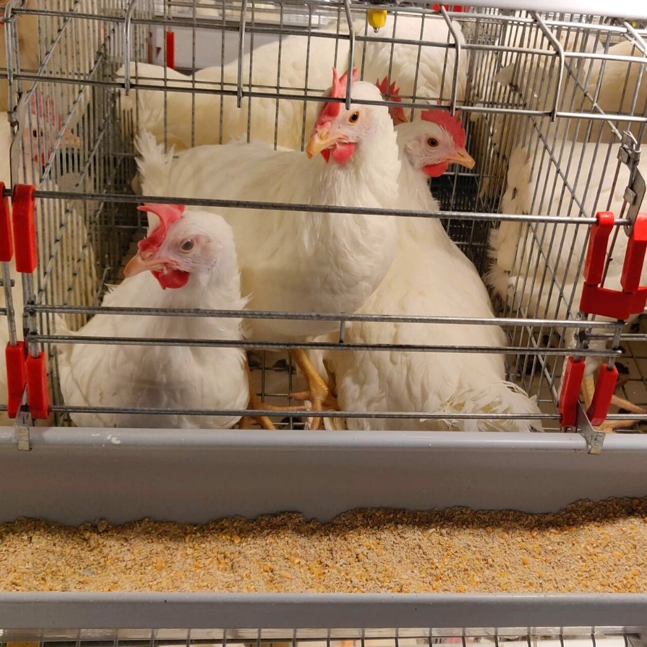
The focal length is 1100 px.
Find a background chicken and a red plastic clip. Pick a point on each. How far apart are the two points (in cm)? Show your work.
Background chicken: at (299, 236), depth ≈ 110.6 cm
Red plastic clip: at (25, 229), depth ≈ 89.9 cm
Difference across the image ≈ 21.9 cm
Depth difference = 110.6 − 89.9 = 20.7 cm
Distance = √(difference across the image² + depth difference²) = √(21.9² + 20.7²) = 30.1 cm
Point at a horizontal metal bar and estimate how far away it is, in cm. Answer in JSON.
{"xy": [319, 207], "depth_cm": 93.1}
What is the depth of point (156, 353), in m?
1.05
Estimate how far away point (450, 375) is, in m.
1.12
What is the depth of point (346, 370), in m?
1.21
